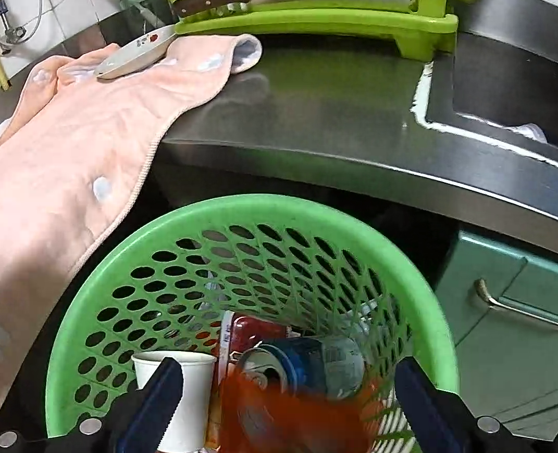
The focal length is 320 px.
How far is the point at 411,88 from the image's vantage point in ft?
0.92

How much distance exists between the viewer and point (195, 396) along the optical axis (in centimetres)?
23.0

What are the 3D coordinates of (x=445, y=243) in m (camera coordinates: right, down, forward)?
(0.144, 0.011, 0.253)

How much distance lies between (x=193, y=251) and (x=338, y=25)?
1.016 ft

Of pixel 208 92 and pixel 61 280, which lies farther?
pixel 208 92

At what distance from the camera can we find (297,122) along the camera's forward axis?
0.845 feet

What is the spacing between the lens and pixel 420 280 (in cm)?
17.4

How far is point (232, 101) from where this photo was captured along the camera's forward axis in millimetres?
304

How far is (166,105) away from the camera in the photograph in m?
0.30

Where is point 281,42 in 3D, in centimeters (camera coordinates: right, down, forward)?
(0.2, -27.2, 41.6)

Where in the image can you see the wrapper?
(292, 422)

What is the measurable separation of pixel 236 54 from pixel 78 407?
0.39 metres

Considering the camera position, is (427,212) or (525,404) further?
(525,404)

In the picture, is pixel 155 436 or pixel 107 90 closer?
pixel 155 436

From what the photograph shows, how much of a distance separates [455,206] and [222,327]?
221 millimetres

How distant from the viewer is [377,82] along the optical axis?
0.959 ft

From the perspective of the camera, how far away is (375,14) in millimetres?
287

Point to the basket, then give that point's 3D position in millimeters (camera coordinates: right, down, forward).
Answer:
[438, 339], at (86, 58, 149)

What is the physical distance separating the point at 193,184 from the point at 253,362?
0.640 feet
